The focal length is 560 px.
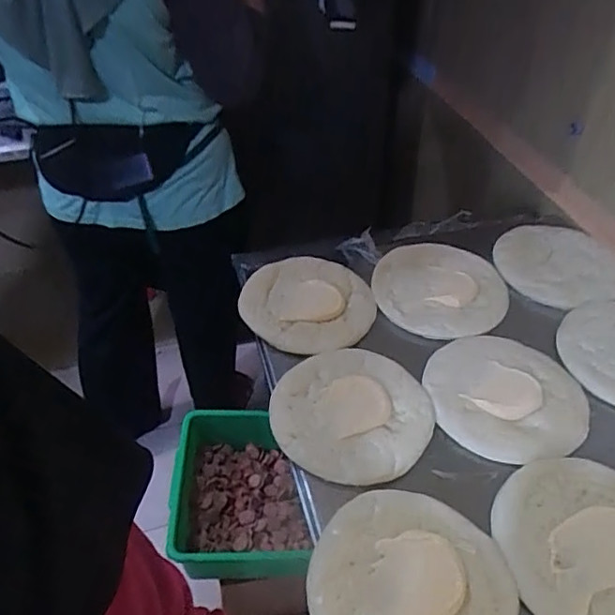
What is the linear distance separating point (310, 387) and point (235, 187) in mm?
561

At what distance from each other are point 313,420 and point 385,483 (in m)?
0.111

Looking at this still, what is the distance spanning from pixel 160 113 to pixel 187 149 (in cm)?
7.9

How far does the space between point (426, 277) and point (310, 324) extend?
0.696 feet

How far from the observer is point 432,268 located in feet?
2.983

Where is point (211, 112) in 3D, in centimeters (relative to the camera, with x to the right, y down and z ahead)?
(-17.1, -34.8, 99.8)

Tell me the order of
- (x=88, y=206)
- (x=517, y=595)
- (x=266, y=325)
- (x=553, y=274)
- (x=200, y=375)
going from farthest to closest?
(x=200, y=375) → (x=88, y=206) → (x=553, y=274) → (x=266, y=325) → (x=517, y=595)

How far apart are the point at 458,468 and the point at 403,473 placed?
0.069m

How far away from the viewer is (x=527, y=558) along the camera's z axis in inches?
22.30

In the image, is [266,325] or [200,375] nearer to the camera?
[266,325]

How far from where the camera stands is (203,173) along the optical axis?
42.12 inches

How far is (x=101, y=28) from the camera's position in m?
0.869

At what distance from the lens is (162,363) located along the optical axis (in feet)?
5.731

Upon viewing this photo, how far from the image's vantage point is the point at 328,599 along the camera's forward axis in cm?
53.6

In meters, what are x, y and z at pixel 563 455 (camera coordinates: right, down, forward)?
(0.304, 0.175, 0.664)

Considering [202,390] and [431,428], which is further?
[202,390]

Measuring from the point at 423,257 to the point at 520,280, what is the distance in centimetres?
15.8

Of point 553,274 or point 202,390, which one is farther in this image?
point 202,390

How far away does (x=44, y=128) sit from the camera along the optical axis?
1.009m

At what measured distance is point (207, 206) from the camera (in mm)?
1095

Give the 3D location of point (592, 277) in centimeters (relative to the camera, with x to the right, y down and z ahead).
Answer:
(45.5, -4.9, 89.5)

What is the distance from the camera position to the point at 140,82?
94.8 centimetres

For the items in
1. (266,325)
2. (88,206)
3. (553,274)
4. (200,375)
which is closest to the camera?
(266,325)
